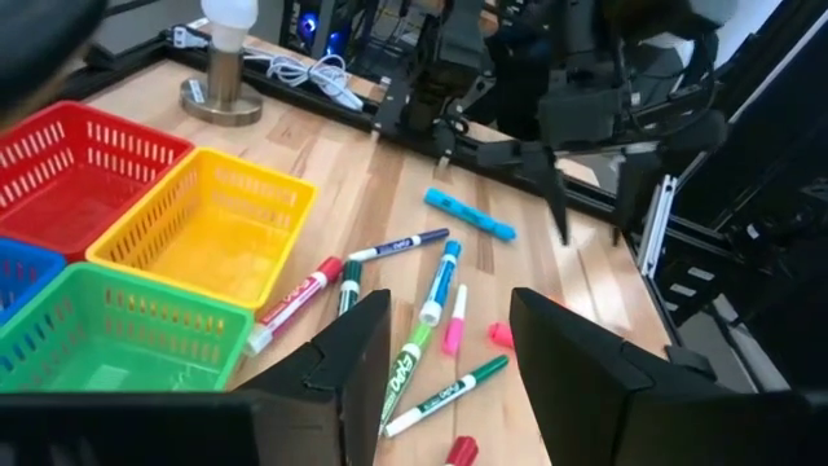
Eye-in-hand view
**Question:** Based on the hand-eye camera, up or down to aim at the green basket at (118,342)?
**Answer:** Down.

**Question:** Which way, and how far, should the hand shift sideways to be centered on the red basket at (65,155)?
**Answer:** 321 mm left.

**Question:** Relative distance to fingertips: is the blue marker or the yellow basket at (208,225) closer?
**Answer:** The yellow basket.

